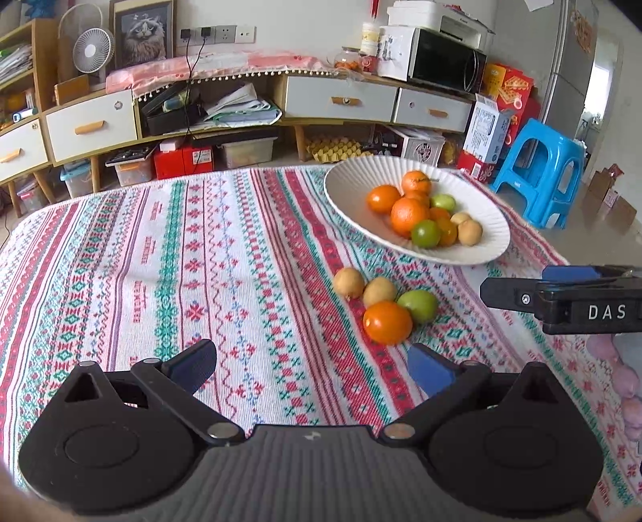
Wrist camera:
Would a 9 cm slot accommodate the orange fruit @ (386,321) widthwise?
Yes.

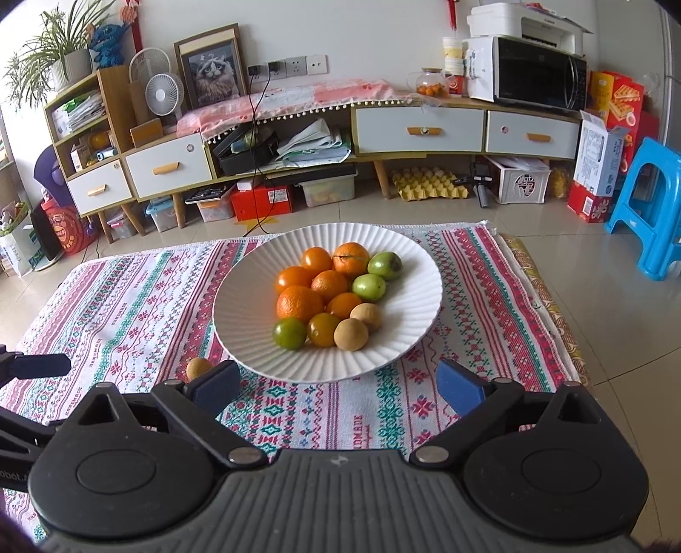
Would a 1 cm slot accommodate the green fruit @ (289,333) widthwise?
No.

